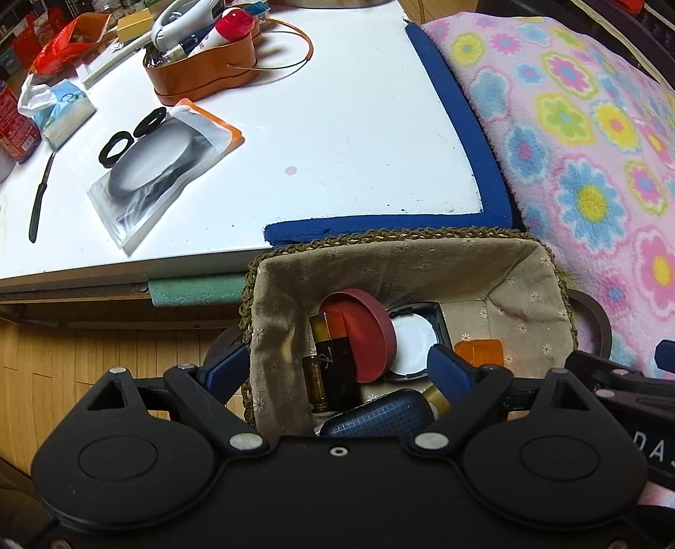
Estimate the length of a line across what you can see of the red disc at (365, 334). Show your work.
Real size ≈ 6.6 cm
Endpoints: (341, 290), (385, 370)
Size in the image = √((385 − 341)² + (370 − 290)²) = 91 px
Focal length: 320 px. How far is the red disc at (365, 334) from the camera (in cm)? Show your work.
Depth = focal length × real size ÷ size in the image = 320 × 6.6 ÷ 91 = 23.2 cm
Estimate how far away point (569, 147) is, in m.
0.199
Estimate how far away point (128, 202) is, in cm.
23.7
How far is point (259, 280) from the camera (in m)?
0.196
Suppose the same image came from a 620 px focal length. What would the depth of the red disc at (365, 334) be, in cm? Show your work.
Depth = focal length × real size ÷ size in the image = 620 × 6.6 ÷ 91 = 45.0 cm
